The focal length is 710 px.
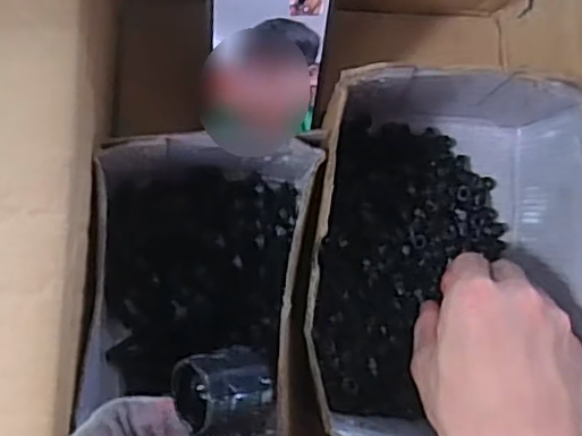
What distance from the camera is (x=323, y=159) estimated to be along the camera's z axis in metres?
0.393

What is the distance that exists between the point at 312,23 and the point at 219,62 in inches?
2.32

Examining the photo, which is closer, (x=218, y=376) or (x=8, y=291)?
(x=218, y=376)

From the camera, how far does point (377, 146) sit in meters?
0.469

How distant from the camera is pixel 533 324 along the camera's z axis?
373 millimetres

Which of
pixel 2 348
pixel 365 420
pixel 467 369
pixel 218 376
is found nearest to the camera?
pixel 218 376

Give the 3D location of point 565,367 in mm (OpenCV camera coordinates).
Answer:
(135, 74, 372)

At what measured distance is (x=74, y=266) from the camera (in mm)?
344

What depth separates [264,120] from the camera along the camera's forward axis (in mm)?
447

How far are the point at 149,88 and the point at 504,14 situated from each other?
0.253m

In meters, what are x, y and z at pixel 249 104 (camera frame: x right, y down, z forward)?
(-0.026, -0.071, 0.439)

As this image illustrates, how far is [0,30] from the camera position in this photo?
328 mm

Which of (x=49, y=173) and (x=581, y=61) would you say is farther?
(x=581, y=61)

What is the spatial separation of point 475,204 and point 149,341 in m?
0.233

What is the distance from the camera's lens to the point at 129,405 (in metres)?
0.321

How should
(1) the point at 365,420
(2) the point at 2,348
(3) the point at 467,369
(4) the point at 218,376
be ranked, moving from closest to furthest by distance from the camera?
1. (4) the point at 218,376
2. (2) the point at 2,348
3. (3) the point at 467,369
4. (1) the point at 365,420

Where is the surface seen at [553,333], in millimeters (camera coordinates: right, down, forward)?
(131, 57, 374)

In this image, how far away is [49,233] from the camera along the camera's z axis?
33.2 cm

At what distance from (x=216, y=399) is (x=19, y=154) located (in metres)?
0.150

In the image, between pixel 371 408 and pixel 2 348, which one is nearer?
pixel 2 348

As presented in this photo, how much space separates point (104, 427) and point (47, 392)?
0.121 feet

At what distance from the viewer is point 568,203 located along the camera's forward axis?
1.381 feet

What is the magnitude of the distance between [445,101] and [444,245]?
10.2 centimetres
